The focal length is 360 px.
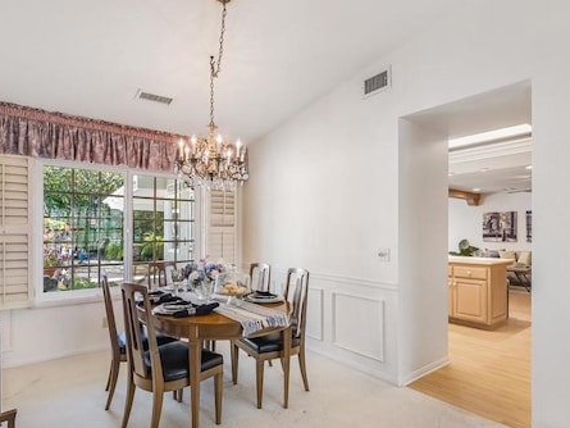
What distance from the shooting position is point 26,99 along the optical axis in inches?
134

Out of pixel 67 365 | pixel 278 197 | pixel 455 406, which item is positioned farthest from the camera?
pixel 278 197

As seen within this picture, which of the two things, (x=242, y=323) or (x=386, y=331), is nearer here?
(x=242, y=323)

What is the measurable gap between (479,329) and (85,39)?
18.5 feet

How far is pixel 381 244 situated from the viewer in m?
3.43

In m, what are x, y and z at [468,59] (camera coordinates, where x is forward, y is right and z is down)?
(2.86, 1.41, -1.20)

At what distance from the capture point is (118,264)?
424 centimetres

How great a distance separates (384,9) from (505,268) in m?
4.16

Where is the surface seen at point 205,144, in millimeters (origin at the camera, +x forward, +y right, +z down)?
(2827, -633, -553)

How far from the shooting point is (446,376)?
3.50m

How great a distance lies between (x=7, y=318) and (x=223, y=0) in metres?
3.55

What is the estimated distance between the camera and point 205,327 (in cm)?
235

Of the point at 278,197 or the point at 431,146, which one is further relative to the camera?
the point at 278,197

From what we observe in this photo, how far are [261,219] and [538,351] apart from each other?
329 cm

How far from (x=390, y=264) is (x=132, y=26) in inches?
115

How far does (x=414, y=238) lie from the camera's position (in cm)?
346

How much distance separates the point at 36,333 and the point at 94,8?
314 cm

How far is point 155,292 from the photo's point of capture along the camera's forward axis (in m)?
3.11

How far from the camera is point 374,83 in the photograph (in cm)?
351

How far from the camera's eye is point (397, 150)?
332 centimetres

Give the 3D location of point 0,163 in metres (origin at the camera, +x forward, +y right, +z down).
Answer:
(3.37, -2.76, -0.49)

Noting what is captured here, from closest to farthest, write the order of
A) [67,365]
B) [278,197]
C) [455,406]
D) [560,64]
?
[560,64] < [455,406] < [67,365] < [278,197]
